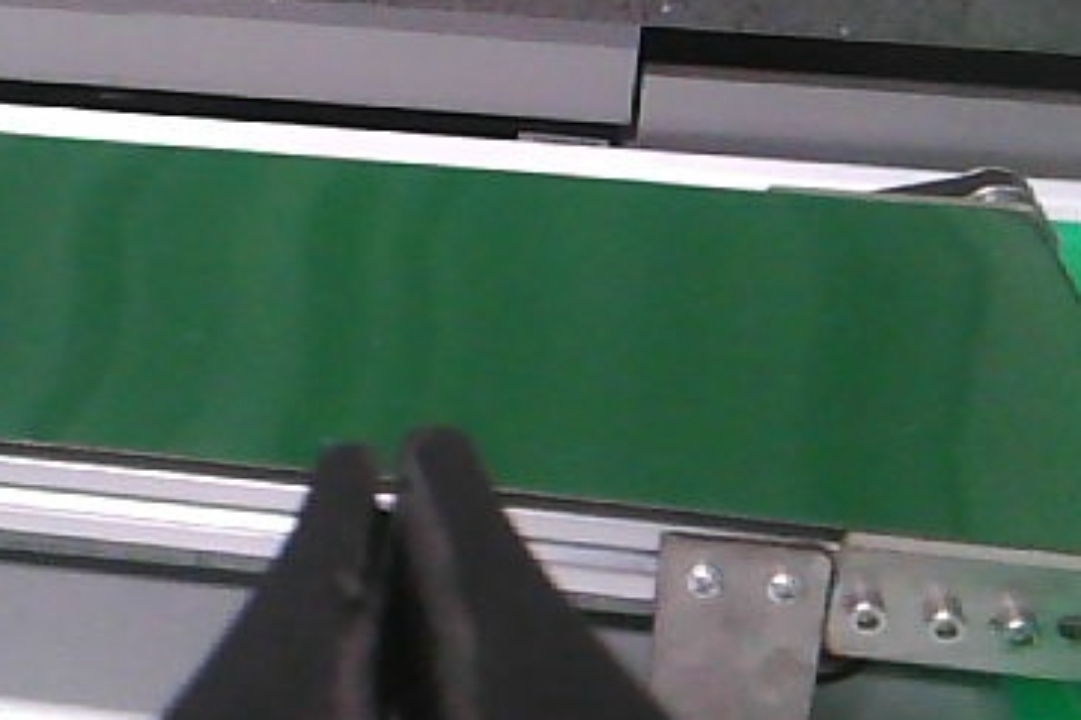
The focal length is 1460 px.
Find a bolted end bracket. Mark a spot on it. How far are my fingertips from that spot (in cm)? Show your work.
Where the fingertips would meet: at (418, 552), depth ~ 11.7 cm
Bolted end bracket: at (737, 602), depth ~ 29.8 cm
Forward = object depth - fingertip depth = 29.8 - 11.7 = 18.1 cm
Right of the fingertips ~ 6.9 cm
Down from the fingertips ~ 6.0 cm
Straight-line distance = sqrt(forward**2 + right**2 + down**2) = sqrt(18.1**2 + 6.9**2 + 6.0**2) = 20.3 cm
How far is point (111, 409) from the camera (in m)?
0.327
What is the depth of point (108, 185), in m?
0.425
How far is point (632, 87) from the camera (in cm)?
61.4
